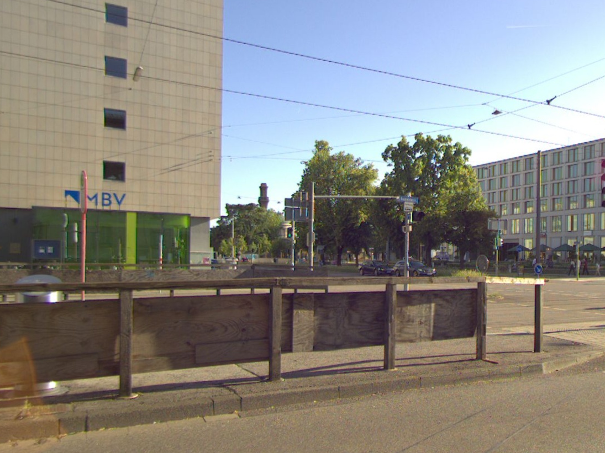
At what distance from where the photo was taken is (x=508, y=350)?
7255 mm

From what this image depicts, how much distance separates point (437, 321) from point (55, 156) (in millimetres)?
35210

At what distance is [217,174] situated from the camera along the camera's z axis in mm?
40761

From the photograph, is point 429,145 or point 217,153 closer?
point 217,153

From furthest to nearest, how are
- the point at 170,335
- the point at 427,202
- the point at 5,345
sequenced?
the point at 427,202
the point at 170,335
the point at 5,345

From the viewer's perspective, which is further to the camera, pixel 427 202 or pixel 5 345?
pixel 427 202

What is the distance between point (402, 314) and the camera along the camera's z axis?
21.2ft

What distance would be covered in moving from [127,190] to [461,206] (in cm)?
3493

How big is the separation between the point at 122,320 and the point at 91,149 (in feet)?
115

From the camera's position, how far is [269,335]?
18.9 feet

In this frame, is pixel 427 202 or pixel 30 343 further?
pixel 427 202

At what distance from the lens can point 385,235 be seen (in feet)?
236

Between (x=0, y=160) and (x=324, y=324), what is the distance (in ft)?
116

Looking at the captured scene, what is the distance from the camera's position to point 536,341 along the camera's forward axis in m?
7.69

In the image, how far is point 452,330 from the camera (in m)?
6.83

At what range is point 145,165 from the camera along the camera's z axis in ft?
128

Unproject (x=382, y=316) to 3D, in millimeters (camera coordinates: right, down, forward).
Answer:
(955, 1033, 6363)

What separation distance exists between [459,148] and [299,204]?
3734 cm

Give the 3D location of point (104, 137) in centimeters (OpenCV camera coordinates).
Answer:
(-1260, -549, 3818)

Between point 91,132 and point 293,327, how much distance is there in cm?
3529

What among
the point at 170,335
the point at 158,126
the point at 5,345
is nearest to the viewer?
the point at 5,345

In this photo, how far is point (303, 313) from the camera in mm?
5984

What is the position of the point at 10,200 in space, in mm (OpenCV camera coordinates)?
(-17353, -1466, 36175)
